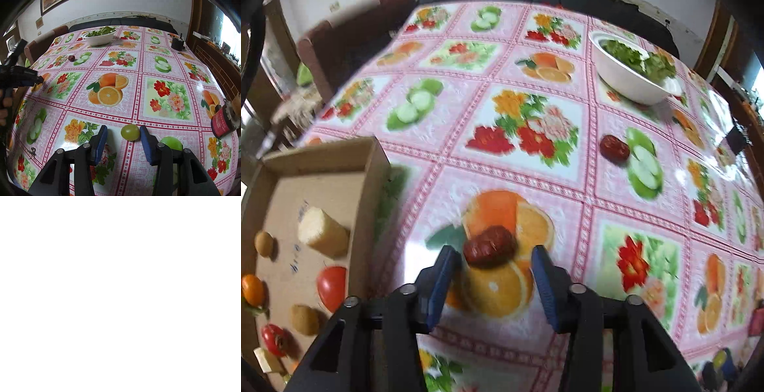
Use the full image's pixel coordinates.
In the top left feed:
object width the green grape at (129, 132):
2.4cm.
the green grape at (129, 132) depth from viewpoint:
10.9cm.
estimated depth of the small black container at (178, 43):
29.2cm.
